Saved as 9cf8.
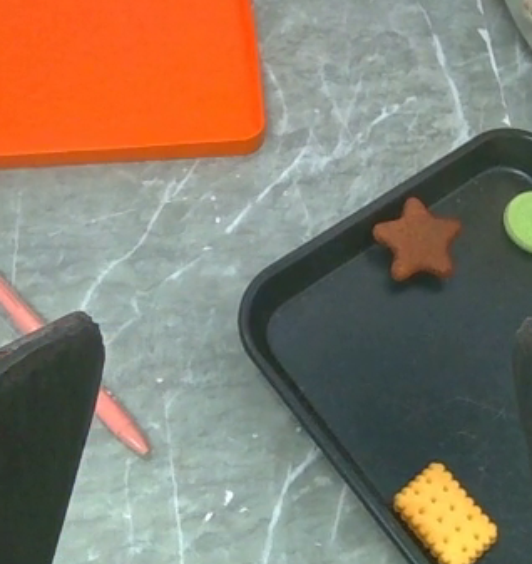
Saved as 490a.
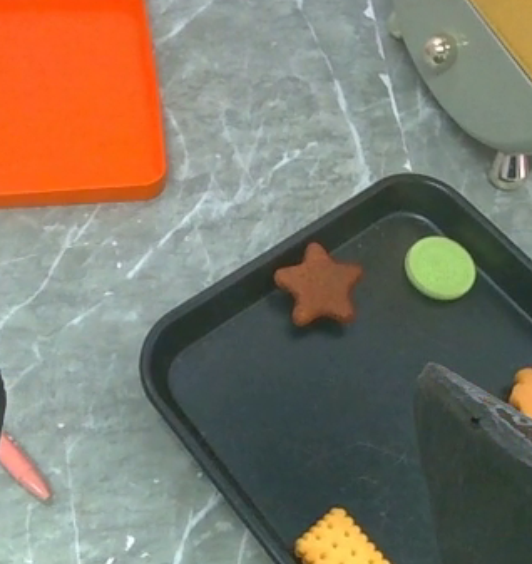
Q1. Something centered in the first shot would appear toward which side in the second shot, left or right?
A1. left

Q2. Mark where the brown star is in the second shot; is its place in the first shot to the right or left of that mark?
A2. right

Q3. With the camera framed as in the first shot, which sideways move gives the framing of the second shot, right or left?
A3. right

